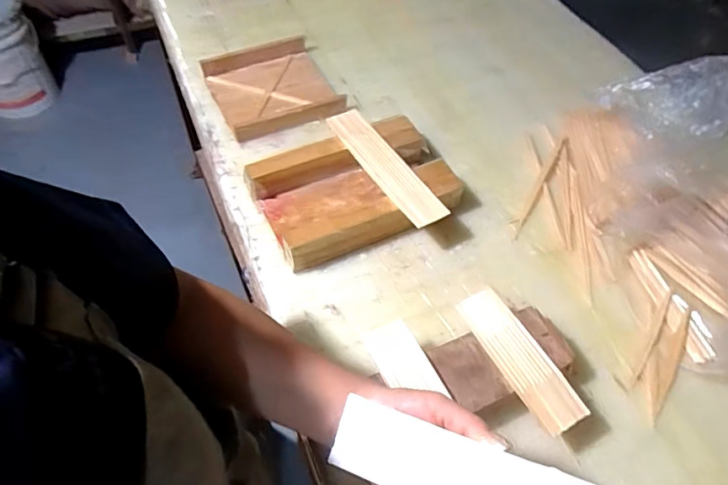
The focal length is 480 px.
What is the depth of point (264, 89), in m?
0.852
